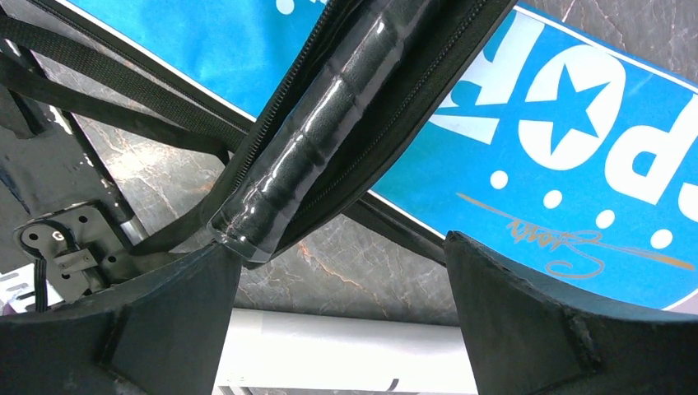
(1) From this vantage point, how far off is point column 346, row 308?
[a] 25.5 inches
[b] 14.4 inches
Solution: [b] 14.4 inches
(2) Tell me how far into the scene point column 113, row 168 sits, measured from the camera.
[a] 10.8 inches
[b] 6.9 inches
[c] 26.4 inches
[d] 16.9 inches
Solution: [a] 10.8 inches
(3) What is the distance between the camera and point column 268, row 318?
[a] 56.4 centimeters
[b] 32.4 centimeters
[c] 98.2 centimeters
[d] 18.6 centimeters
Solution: [b] 32.4 centimeters
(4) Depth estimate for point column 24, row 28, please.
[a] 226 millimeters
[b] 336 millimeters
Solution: [a] 226 millimeters
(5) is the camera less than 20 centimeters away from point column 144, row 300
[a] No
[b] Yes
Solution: [b] Yes
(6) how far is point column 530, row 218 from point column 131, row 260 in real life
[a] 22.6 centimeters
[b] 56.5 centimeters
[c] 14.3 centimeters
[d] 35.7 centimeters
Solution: [d] 35.7 centimeters
